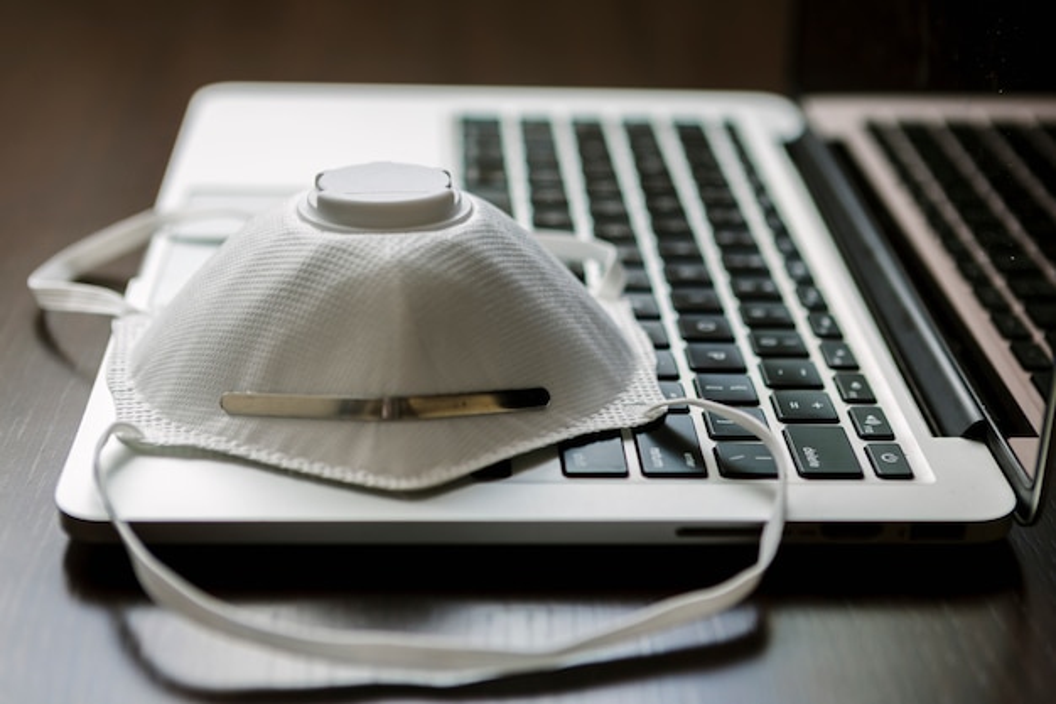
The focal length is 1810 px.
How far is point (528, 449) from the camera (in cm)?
43.2
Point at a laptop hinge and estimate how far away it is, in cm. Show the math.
Position in the image: (889, 297)
Edge pixels: (802, 135), (970, 436)
Span in the image = √((970 - 802)² + (436 - 135)²) = 345 px
Actual span ≈ 10.0 cm
Distance from the camera = focal length × actual span / span in the image = 1810 × 10.0 / 345 = 52.5 cm
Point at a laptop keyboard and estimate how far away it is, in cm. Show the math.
Position in the image: (694, 297)
Edge pixels: (542, 119), (849, 476)
Span in the image = √((849 - 542)² + (476 - 119)²) = 471 px
Actual span ≈ 13.7 cm
Distance from the camera = focal length × actual span / span in the image = 1810 × 13.7 / 471 = 52.6 cm
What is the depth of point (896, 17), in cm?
61.3
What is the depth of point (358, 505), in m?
0.416
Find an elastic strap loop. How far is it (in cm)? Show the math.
Position in the image: (434, 647)
Edge pixels: (156, 601), (758, 581)
Span in the image = √((758 - 156)² + (601 - 581)²) = 602 px
Actual span ≈ 13.0 cm
Distance from the camera = focal length × actual span / span in the image = 1810 × 13.0 / 602 = 39.1 cm
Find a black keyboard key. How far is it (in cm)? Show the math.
Position in the image: (822, 453)
Edge pixels: (785, 431), (861, 473)
Span in the image = √((861 - 785)² + (473 - 431)²) = 87 px
Actual span ≈ 2.1 cm
Distance from the camera = focal length × actual span / span in the image = 1810 × 2.1 / 87 = 43.7 cm
